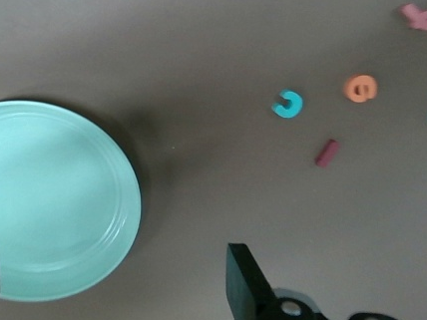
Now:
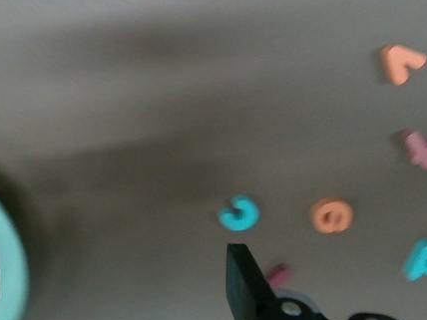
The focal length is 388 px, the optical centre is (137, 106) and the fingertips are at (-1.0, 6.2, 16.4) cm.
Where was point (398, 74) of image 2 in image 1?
out of view
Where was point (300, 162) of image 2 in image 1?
[325, 51]
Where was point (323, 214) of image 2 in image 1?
[353, 88]
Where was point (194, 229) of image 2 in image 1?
[256, 126]
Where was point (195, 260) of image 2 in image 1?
[262, 151]
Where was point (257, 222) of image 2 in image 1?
[303, 107]
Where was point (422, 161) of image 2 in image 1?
[422, 26]
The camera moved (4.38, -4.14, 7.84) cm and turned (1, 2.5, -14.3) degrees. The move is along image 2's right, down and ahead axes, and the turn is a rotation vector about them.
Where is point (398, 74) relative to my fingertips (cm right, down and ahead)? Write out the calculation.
In image 1: out of view, so can't triangulate
Depth by eye ~ 24.5 cm
Right of the camera ~ 16.7 cm
Down from the camera ~ -2.0 cm
From the fingertips = (right, down, depth) - fingertips = (16.7, -2.0, 24.5) - (-1.0, 6.2, 16.4) = (17.7, -8.2, 8.1) cm
Would the fingertips close on that exact spot? no
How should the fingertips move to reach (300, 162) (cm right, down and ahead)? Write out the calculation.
In image 1: (325, 51)
Lens distortion: small
Without the rotation = (325, 51) rotated by (-1, -2.5, 14.3) degrees = (311, 104)
Shift in y = 104 - 162 = -58 px
Pixels from centre = 104 - 106 = -2 px
Depth = (focal length * move down - pixels from centre * move ahead) / shift = (388 * (-4.14) - (-2) * 7.84) / (-58) = (-1606.32 - (-15.68)) / (-58) = -1590.64 / (-58) = 27.4 cm
Right of the camera ~ 11.6 cm
Down from the camera ~ 4.1 cm
From the fingertips = (right, down, depth) - fingertips = (11.6, 4.1, 27.4) - (-1.0, 6.2, 16.4) = (12.6, -2.1, 11.0) cm
Would the fingertips close on that exact spot? no
